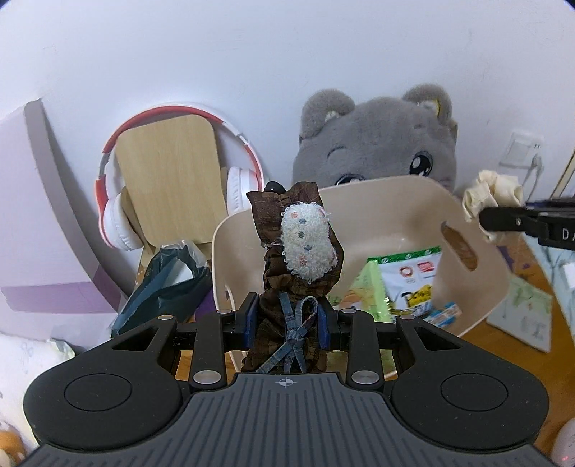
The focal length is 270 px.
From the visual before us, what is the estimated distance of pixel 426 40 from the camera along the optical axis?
25.2cm

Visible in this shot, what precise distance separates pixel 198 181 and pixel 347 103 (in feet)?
0.659

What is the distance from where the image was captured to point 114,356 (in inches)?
2.42

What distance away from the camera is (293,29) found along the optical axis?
234mm

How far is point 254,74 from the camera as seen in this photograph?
0.267 meters

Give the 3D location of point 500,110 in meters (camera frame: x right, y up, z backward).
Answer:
(0.380, 0.232, -0.343)

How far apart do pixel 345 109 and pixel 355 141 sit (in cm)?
4.2

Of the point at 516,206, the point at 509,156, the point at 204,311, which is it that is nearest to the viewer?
the point at 516,206

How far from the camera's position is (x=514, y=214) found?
0.465 feet

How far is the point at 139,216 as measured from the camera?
12.41 inches

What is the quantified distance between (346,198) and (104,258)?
41.0 centimetres

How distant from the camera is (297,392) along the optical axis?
0.186 ft

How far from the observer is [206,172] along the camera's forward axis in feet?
0.999

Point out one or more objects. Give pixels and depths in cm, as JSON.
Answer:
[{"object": "beige plastic bin", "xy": [395, 205], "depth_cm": 34.8}, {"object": "brown plaid scrunchie", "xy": [284, 287], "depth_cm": 13.5}, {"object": "dark plastic bag", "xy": [165, 284], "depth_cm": 27.6}, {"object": "wooden stand", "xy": [169, 180], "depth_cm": 29.9}]

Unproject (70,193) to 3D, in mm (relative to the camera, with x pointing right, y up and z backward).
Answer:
(-327, 66, -296)

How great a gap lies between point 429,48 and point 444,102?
79 millimetres

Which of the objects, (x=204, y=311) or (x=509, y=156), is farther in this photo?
(x=509, y=156)

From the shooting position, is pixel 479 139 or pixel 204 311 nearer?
pixel 204 311
